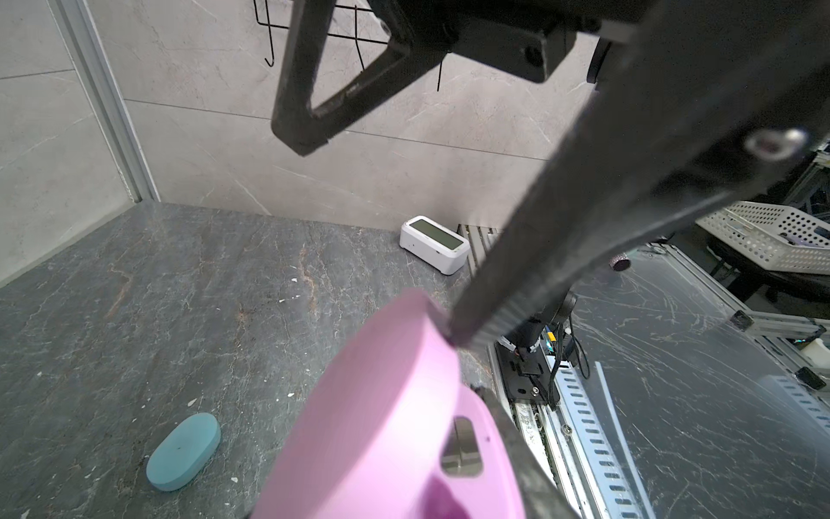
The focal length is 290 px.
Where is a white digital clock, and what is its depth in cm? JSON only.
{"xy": [428, 238], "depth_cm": 57.0}
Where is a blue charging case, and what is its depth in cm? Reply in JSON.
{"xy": [177, 460], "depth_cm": 26.5}
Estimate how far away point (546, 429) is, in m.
0.354
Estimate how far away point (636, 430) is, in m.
0.369
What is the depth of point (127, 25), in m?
0.506
